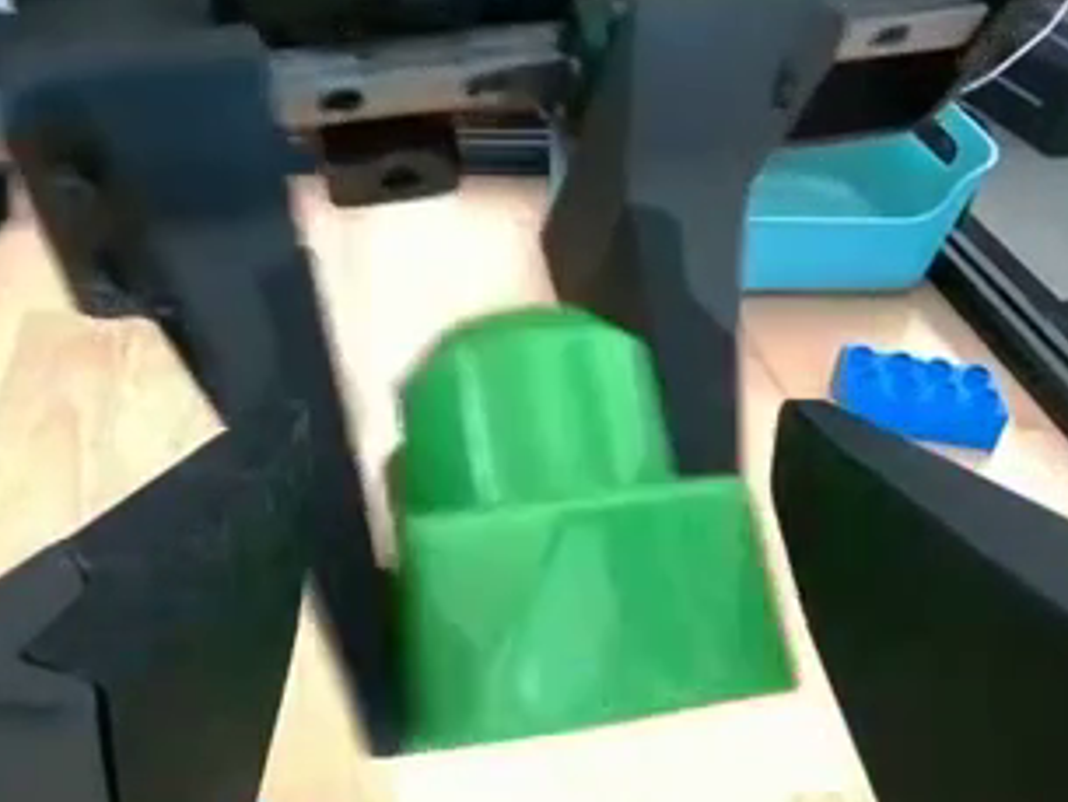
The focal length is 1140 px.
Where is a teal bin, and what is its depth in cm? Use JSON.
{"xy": [842, 187], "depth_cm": 61.2}
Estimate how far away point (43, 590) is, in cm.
6.8
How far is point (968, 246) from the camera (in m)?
0.55
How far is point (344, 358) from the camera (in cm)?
47.1
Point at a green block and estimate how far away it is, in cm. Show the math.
Pixel: (586, 607)
Edges: (528, 313), (604, 723)
Apparent size = √((604 - 528)² + (723 - 313)²) = 417 px
Actual size ≈ 3.4 cm
Distance from the camera = focal length · actual size / apparent size = 1140 · 3.4 / 417 = 9.3 cm
